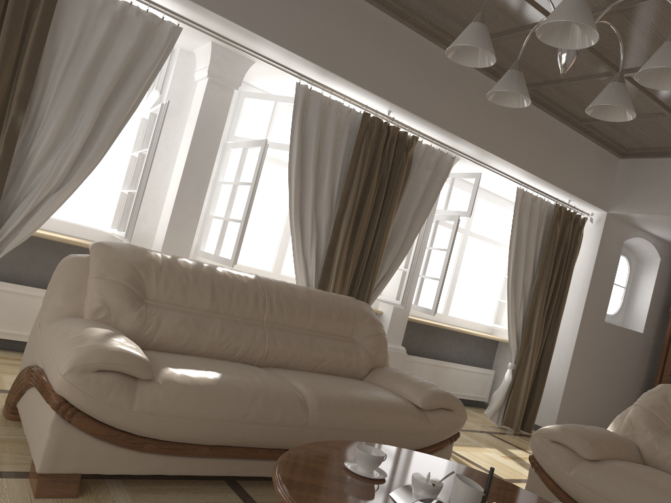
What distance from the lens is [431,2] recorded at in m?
3.82

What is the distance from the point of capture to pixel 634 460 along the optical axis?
3064mm

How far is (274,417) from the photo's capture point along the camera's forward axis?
97.3 inches

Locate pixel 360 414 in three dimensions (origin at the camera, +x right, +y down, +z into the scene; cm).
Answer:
(12, 77, 275)

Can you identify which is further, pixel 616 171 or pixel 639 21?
pixel 616 171

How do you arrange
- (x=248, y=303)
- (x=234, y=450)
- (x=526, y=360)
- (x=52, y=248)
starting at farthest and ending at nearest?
1. (x=526, y=360)
2. (x=52, y=248)
3. (x=248, y=303)
4. (x=234, y=450)

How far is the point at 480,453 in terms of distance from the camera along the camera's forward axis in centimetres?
431

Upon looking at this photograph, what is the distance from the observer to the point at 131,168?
414cm

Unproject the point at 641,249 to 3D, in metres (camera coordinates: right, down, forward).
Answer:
(3.42, -0.02, 6.49)

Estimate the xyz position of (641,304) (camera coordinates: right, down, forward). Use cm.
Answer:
(343, 59, 653)

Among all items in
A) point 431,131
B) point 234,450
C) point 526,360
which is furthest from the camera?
point 526,360

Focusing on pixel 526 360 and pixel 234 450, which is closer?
pixel 234 450

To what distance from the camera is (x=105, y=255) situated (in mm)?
2721

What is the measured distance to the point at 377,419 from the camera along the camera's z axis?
2804 millimetres

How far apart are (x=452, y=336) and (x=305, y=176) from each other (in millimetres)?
2827

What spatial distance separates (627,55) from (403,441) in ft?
9.53

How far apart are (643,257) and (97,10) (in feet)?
19.8

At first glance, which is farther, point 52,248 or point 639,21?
point 52,248

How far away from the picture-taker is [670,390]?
3276 mm

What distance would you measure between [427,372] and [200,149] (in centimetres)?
320

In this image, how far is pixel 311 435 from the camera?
258 centimetres

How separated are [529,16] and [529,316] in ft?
9.30

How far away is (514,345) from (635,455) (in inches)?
95.8
